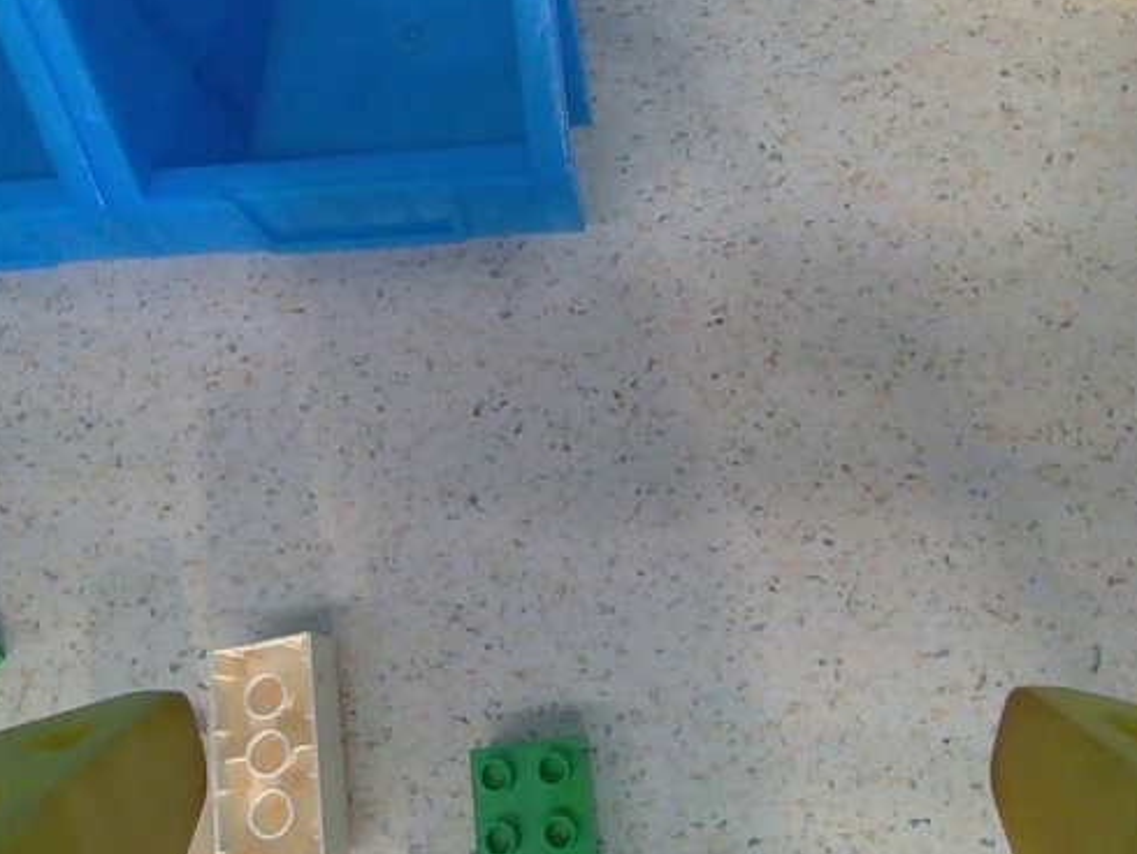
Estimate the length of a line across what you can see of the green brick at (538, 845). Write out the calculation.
Actual span: about 3.2 cm
Edges: (477, 851), (597, 840)
Apparent span = sqrt((597 - 477)^2 + (851 - 840)^2) = 121 px
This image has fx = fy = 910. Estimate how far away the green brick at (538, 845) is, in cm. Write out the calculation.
Distance = focal length * actual span / apparent span = 910 * 3.2 / 121 = 24.1 cm
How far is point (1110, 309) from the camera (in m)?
0.29
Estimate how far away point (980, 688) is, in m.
0.26
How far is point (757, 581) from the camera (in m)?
0.28
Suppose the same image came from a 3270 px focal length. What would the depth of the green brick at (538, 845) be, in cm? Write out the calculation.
Distance = focal length * actual span / apparent span = 3270 * 3.2 / 121 = 86.5 cm
